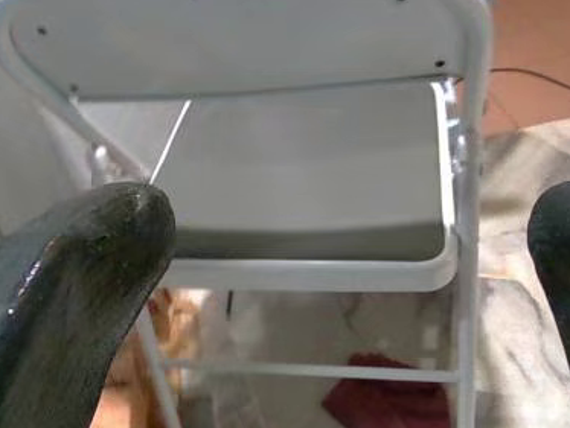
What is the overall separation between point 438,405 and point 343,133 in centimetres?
43.1

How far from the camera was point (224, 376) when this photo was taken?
1009 mm

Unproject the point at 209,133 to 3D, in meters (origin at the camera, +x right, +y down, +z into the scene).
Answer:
(-0.101, -0.108, 0.827)

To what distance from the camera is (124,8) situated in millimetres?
448

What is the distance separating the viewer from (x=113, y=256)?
0.084 m

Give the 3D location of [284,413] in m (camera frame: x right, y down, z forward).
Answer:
(-0.001, 0.300, 0.950)

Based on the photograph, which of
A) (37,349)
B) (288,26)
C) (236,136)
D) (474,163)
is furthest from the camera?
(236,136)

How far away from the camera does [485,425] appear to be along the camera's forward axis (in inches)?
35.15

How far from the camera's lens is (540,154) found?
1.309 m

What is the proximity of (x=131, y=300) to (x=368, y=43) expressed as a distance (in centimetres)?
41.1

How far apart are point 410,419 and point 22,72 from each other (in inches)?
27.40

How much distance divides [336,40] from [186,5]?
0.375 feet

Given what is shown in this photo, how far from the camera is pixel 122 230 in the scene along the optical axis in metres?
0.087

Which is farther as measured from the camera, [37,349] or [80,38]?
[80,38]

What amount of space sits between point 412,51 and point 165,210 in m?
0.411

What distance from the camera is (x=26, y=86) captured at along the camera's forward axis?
1.819 feet

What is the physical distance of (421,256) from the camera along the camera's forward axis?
0.630 m

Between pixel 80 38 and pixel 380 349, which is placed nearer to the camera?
pixel 80 38

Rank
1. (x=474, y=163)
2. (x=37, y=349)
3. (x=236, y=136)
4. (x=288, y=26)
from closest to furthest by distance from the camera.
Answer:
(x=37, y=349) < (x=288, y=26) < (x=474, y=163) < (x=236, y=136)

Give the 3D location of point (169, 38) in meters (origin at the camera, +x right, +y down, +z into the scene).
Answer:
(-0.090, -0.137, 0.476)

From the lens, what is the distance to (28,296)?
6.5 centimetres

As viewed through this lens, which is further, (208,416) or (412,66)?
(208,416)

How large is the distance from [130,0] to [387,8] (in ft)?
0.606
